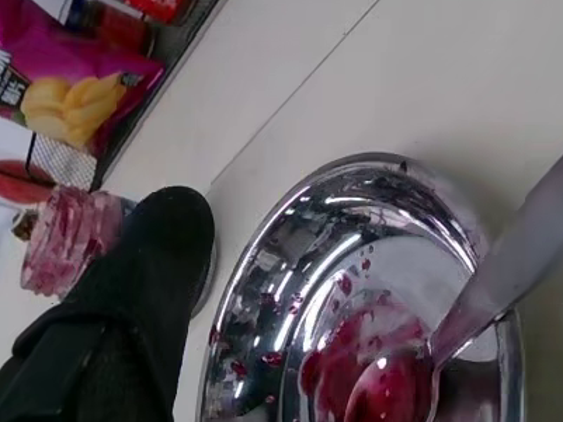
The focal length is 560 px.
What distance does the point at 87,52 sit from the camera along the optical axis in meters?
0.468

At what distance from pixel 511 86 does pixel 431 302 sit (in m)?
0.068

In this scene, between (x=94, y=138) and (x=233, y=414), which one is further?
(x=94, y=138)

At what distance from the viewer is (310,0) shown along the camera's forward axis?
0.297 metres

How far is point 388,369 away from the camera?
0.155m

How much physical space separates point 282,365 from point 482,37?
0.452ft

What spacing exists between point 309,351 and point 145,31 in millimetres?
434

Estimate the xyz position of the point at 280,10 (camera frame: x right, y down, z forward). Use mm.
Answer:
(0, -119, 329)

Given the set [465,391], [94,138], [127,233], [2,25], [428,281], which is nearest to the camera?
[127,233]

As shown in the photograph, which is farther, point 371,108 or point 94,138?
point 94,138

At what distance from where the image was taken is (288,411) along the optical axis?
7.97 inches

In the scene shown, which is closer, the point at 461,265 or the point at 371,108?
the point at 461,265

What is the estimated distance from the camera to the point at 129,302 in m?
0.070

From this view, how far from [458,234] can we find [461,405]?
4.4 cm

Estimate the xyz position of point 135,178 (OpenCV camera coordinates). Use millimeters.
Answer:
(-117, -26, 466)

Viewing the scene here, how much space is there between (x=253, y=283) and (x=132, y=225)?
13.6 centimetres

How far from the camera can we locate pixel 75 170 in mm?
659

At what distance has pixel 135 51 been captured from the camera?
21.10 inches

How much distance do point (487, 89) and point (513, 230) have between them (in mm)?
80

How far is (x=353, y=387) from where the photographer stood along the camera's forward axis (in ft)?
0.583

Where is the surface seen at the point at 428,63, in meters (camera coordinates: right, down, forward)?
(0.054, -0.054, 0.197)

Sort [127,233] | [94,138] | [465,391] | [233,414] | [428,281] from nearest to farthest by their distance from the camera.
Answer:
1. [127,233]
2. [465,391]
3. [428,281]
4. [233,414]
5. [94,138]

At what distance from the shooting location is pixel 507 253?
10.4 centimetres
